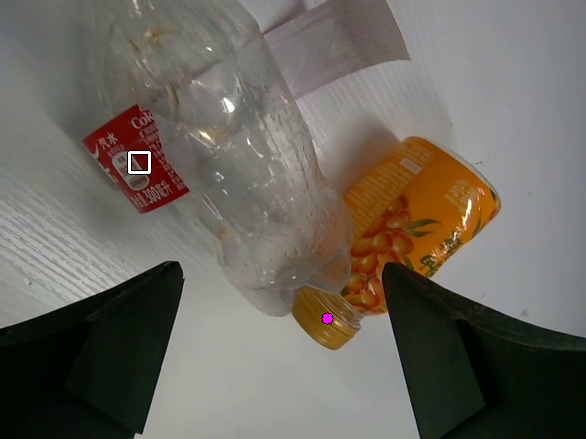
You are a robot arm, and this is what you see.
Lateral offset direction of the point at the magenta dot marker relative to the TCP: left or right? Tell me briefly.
That's right.
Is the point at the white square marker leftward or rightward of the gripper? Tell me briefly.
Left.
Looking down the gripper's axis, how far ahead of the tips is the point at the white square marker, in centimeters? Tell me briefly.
0.6 centimeters forward.
